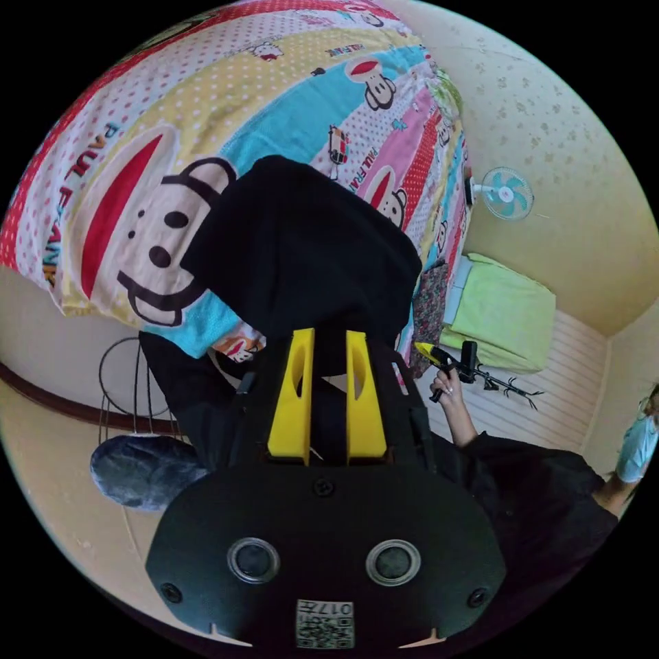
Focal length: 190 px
Question: how far away is point (489, 278) from the camera in this shot
A. 229.0 centimetres
B. 339.8 centimetres
C. 104.1 centimetres
D. 154.4 centimetres
Answer: D

Question: Between point (501, 379) and point (450, 269), what's closest to the camera?
A. point (450, 269)
B. point (501, 379)
Answer: A

Question: Could you estimate how far point (178, 305) is from the camera?
A. 22.3 centimetres
B. 15.7 centimetres
Answer: B

Question: I'm trying to figure out if point (185, 252) or point (356, 171) is closer to the camera. Which?
A. point (356, 171)
B. point (185, 252)
Answer: B

Question: Let me know the depth of point (498, 272).
A. 296.3 centimetres
B. 76.1 centimetres
C. 150.1 centimetres
D. 584.8 centimetres
Answer: C

Question: need distance point (450, 269) to point (501, 379)
A. 49.7 centimetres
B. 88.7 centimetres
C. 158.3 centimetres
D. 27.9 centimetres
Answer: C

Question: How far apart, point to point, are point (489, 278) and point (178, 305)?
A. 421.6 centimetres
B. 69.9 centimetres
C. 231.6 centimetres
D. 127.2 centimetres
Answer: C

